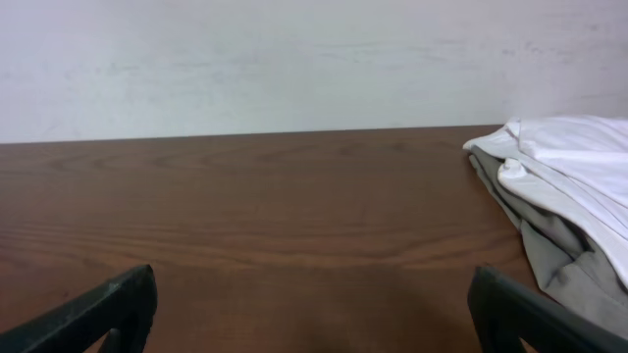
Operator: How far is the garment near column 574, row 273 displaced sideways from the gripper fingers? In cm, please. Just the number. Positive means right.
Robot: 21.5
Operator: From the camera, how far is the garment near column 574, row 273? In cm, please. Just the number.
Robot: 25.8
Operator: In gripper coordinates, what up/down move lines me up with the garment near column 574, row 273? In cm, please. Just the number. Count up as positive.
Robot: -10.9
